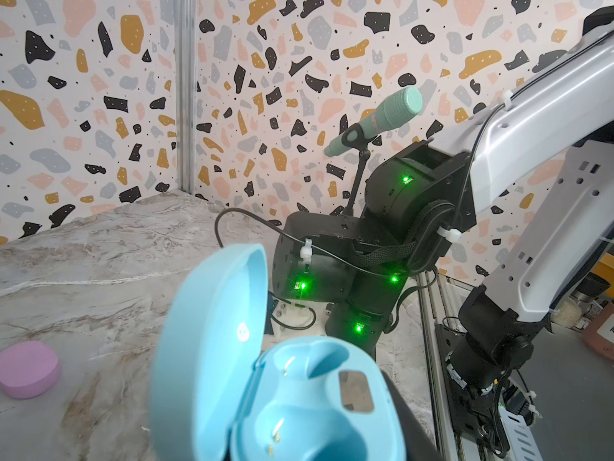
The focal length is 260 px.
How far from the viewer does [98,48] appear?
514mm

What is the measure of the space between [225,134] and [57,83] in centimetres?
33.8

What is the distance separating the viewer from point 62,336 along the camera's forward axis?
1.068 feet

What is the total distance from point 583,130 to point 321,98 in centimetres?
52.5

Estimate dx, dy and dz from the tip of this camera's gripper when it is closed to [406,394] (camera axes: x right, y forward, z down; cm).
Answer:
(14.1, 26.4, 16.6)

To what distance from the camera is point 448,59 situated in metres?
0.55

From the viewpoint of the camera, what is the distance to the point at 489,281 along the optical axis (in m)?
0.34

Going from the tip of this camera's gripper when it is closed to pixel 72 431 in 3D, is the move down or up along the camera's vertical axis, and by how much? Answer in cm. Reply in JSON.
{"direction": "down", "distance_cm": 12.5}

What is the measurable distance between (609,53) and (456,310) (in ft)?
1.57

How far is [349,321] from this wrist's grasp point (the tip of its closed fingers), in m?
0.16

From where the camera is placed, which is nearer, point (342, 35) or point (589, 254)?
point (589, 254)

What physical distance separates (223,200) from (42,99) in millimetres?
421

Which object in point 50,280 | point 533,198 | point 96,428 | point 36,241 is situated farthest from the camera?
point 533,198

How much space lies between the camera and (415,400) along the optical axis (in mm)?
351

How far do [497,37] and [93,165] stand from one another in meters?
0.86

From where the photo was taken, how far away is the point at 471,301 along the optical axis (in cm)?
36.2

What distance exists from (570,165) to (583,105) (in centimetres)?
11.4

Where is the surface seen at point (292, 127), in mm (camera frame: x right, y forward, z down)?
(-36, 683, -247)

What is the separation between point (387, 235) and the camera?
21.9cm

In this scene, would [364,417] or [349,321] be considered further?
[349,321]

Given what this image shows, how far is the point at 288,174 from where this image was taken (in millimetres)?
731

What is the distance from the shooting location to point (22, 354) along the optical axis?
274mm

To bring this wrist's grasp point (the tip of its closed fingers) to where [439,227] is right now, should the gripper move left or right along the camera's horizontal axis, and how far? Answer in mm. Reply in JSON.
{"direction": "right", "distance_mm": 97}

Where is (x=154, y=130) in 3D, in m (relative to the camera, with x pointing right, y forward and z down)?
(-0.383, 0.676, -0.234)

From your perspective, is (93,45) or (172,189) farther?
(172,189)

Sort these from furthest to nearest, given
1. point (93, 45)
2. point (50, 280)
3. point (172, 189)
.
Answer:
point (172, 189) > point (93, 45) > point (50, 280)

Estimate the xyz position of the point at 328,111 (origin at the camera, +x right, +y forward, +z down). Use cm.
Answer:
(5.3, 64.5, -27.1)
